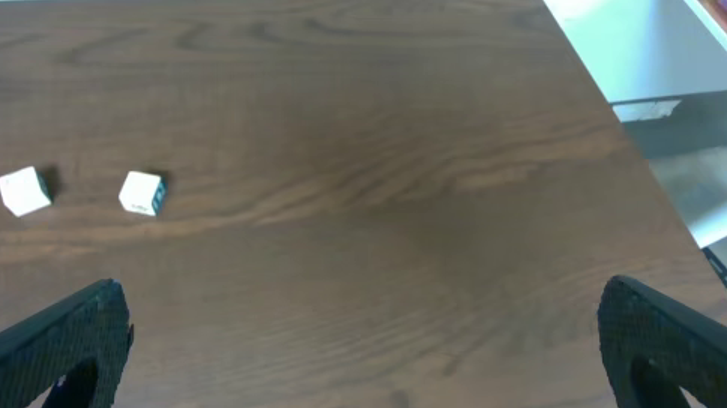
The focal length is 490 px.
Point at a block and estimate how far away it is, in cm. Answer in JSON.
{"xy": [24, 194], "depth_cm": 44.4}
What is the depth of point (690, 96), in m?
1.40
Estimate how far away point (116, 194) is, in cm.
48.8
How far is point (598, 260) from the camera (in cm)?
53.5
